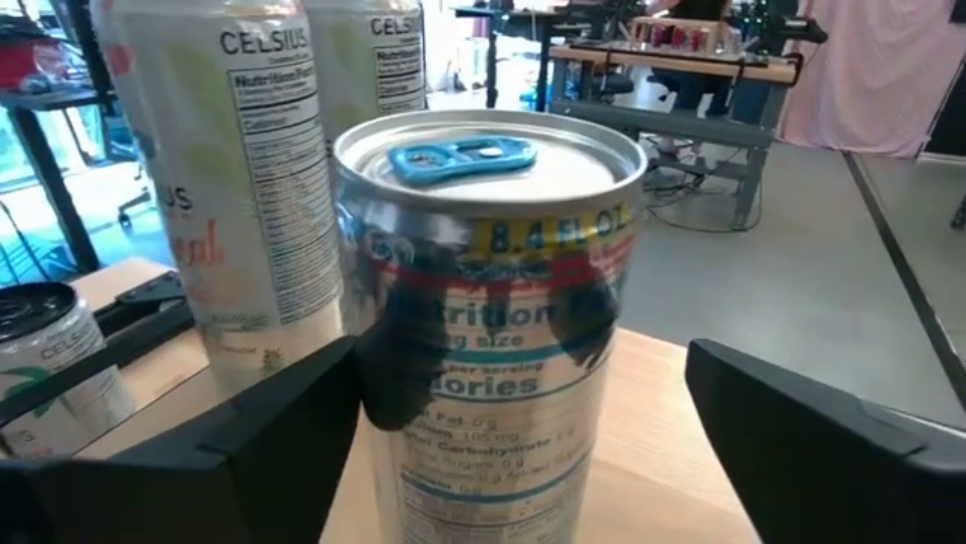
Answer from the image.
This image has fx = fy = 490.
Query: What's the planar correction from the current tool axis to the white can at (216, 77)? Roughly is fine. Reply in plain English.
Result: The sideways and vertical offset from the gripper's axis to the white can at (216, 77) is 0.09 m to the left and 0.06 m up.
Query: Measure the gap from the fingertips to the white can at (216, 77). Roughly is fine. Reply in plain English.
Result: Distance from the claw tips to the white can at (216, 77) is estimated at 0.11 m.
